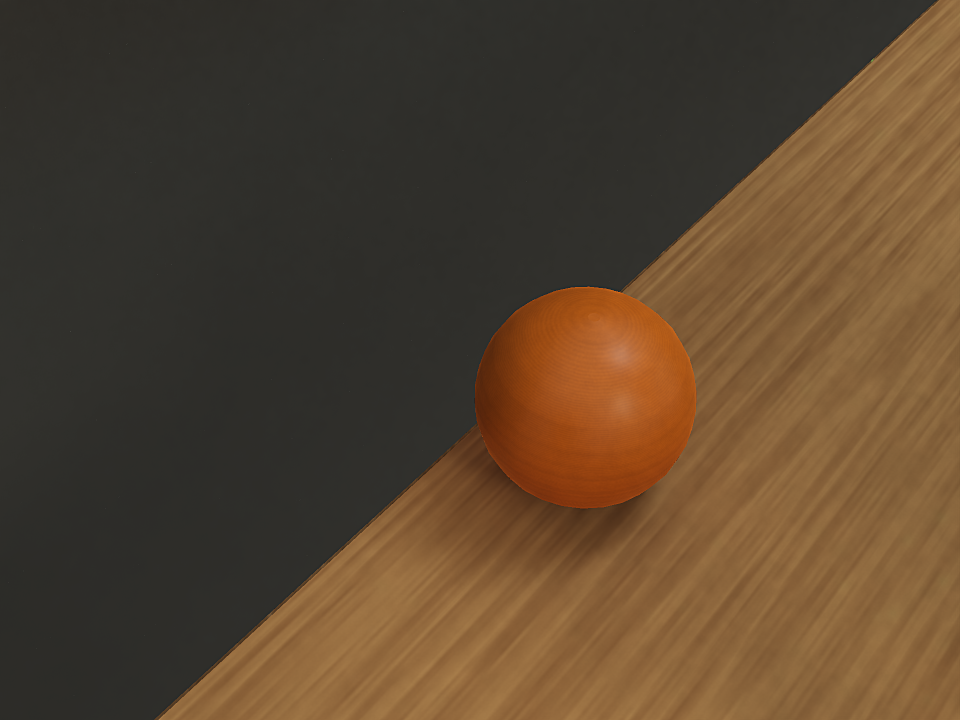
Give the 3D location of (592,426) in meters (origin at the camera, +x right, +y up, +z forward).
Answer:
(0.031, -0.018, 0.350)

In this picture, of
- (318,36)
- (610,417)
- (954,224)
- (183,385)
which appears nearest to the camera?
(610,417)

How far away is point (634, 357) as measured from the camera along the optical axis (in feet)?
1.160

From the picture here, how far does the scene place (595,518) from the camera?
392mm

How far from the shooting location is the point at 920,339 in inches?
17.78

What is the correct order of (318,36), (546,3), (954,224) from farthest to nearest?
(546,3) → (318,36) → (954,224)

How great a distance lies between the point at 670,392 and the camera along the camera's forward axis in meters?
0.358

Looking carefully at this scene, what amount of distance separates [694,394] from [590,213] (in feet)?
1.686

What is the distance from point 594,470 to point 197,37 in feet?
0.849

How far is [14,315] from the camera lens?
0.492 metres

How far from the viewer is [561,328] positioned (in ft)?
1.172

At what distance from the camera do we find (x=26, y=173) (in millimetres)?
464

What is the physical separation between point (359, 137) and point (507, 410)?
0.964 feet

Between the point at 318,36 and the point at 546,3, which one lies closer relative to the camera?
the point at 318,36

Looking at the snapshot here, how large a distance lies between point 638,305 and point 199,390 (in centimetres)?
30.2

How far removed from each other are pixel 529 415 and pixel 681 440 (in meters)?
0.047

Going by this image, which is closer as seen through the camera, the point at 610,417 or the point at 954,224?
the point at 610,417

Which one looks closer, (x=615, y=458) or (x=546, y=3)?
(x=615, y=458)

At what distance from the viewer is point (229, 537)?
694mm

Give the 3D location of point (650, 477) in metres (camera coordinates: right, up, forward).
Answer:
(0.049, -0.034, 0.366)

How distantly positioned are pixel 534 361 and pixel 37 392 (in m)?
0.259

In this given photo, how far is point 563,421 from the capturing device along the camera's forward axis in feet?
1.150

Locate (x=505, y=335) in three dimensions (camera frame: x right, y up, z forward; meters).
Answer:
(0.007, 0.007, 0.369)
